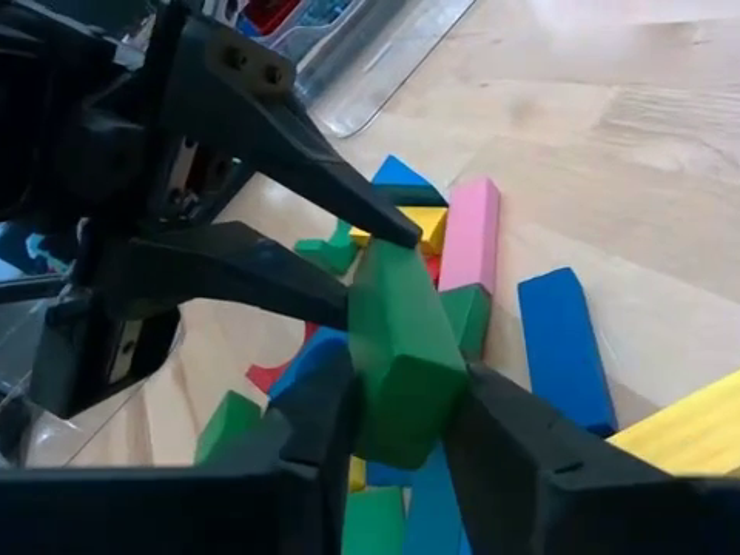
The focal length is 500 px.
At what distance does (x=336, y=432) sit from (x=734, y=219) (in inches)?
7.74

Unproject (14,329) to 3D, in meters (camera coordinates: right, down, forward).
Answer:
(-0.409, 0.059, 0.559)

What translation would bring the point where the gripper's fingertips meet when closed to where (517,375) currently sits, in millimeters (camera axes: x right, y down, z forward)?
(55, 23, 105)

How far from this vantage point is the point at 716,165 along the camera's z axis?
8.38 inches

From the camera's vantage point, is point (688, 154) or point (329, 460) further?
point (688, 154)

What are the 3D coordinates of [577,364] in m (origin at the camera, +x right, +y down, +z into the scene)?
(0.077, 0.033, 0.188)

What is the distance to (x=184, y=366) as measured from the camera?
16.25 inches

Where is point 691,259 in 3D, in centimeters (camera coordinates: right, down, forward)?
(12.5, -0.7, 19.6)

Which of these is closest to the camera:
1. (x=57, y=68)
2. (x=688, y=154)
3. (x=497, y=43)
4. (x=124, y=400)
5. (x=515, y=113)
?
(x=57, y=68)

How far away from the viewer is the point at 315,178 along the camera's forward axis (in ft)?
0.45

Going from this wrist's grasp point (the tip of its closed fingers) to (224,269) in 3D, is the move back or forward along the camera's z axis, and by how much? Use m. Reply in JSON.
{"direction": "forward", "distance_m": 0.038}

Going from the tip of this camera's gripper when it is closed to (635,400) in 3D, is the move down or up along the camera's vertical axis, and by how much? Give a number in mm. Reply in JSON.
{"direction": "down", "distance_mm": 25}

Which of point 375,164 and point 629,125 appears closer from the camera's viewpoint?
point 629,125

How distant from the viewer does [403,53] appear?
1.619 ft

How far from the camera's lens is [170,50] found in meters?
0.14

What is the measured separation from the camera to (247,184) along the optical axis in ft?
1.87

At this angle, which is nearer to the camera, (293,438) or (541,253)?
(293,438)

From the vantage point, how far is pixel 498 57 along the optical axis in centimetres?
37.6

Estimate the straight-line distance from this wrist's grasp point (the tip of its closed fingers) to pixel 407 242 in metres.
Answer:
0.04

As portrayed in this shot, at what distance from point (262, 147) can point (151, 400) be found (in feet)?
1.13

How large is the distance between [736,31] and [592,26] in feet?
0.30

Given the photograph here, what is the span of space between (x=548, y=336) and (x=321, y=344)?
11.5 centimetres

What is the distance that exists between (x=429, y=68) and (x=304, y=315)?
0.36 meters

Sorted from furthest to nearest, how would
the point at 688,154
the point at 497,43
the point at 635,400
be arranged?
1. the point at 497,43
2. the point at 688,154
3. the point at 635,400

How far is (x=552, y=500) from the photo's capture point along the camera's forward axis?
5.8 cm

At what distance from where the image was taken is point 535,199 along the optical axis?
267 millimetres

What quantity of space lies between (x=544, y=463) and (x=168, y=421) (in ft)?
1.22
